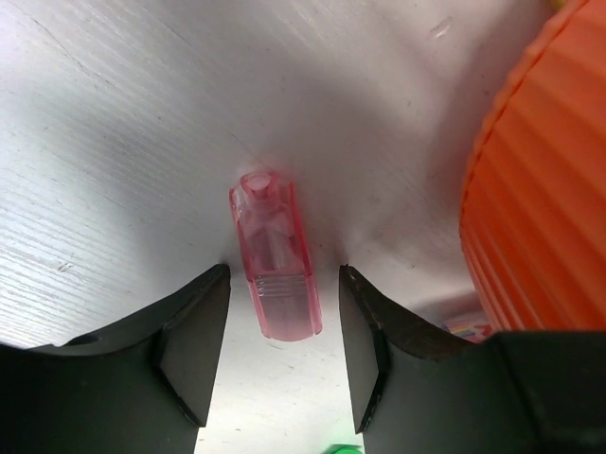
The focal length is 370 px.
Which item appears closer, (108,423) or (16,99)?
(108,423)

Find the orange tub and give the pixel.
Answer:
(540, 180)

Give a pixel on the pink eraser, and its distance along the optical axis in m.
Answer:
(273, 248), 0.129 m

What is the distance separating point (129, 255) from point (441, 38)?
0.126 m

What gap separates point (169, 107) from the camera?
10.3 cm

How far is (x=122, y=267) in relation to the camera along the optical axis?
146mm

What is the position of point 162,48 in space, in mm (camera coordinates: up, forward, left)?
(45, 92, 33)

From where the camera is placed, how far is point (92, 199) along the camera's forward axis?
12.3 centimetres

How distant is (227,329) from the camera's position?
0.179 m

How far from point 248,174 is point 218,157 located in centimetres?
1.1

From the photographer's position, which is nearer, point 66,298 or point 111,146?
point 111,146

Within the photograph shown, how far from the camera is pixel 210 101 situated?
0.335 ft

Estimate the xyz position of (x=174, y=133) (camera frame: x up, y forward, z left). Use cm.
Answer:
(2.8, 10.8, 3.5)

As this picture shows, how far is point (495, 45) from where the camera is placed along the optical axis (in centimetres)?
9.4

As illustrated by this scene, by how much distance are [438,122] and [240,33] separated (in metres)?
0.061

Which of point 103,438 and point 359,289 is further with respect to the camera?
point 359,289

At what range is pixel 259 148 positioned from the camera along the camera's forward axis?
113mm

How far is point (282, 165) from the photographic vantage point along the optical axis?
0.384 feet
